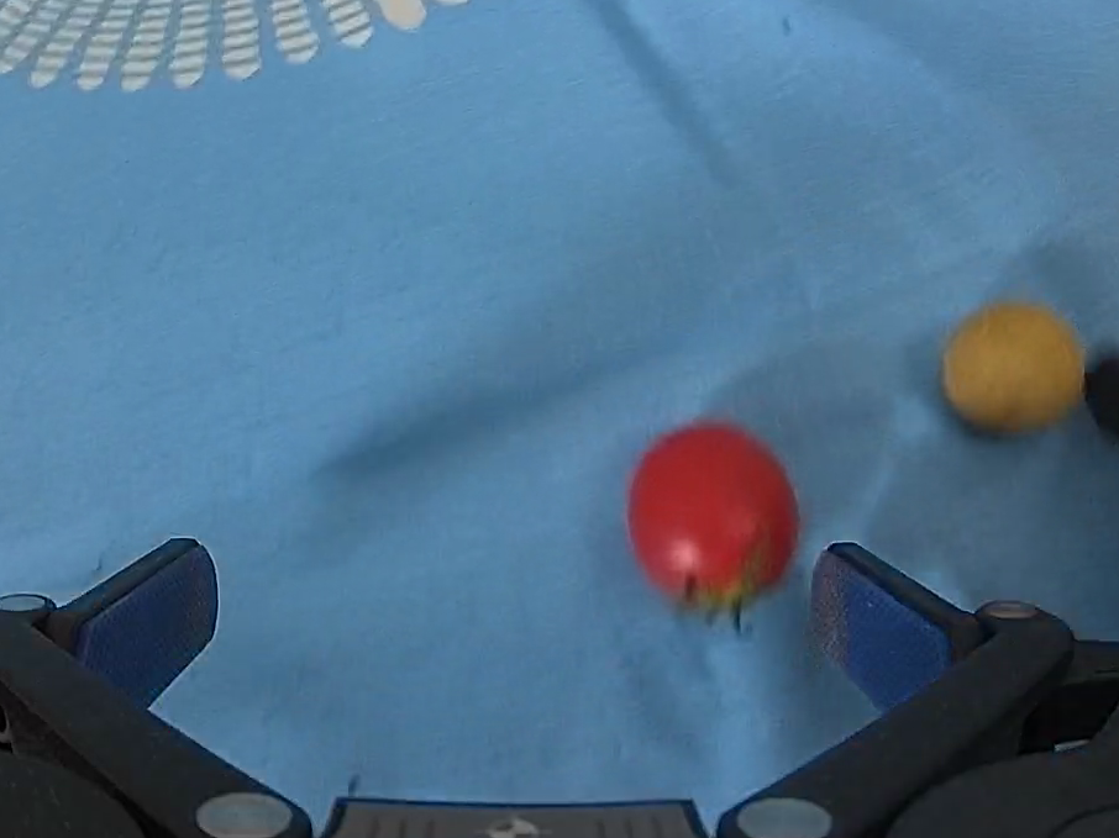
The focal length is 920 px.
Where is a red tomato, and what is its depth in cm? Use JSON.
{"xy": [714, 511], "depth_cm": 14.5}
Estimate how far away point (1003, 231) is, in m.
0.182
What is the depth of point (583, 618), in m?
0.152
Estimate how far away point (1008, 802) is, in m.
0.057
